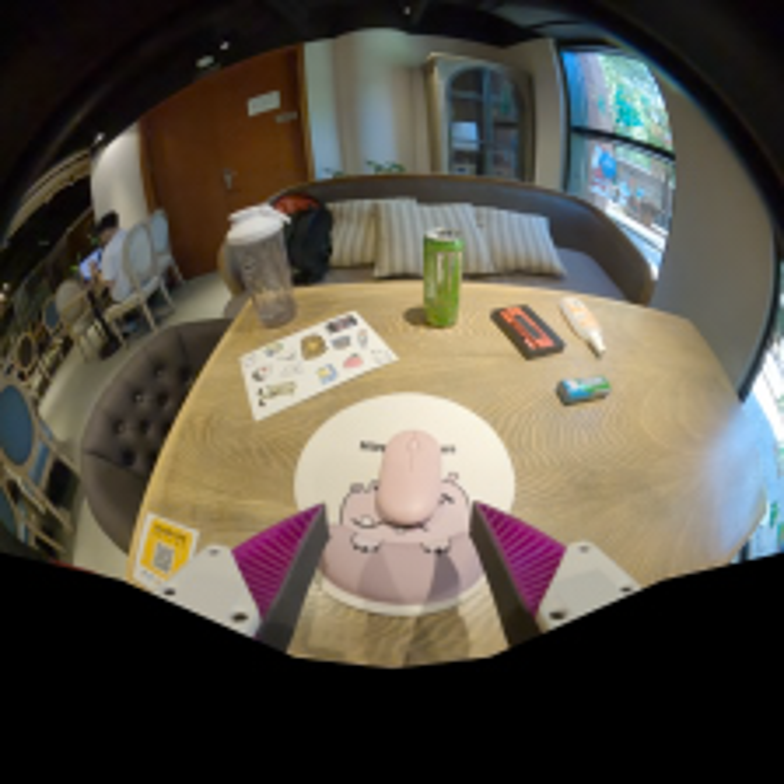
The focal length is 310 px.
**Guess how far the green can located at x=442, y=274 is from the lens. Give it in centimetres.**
approx. 40.8 cm

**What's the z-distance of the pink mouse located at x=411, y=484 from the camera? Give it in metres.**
approx. 0.289 m

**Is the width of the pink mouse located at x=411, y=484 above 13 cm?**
no

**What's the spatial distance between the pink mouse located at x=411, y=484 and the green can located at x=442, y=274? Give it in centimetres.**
approx. 28.7 cm

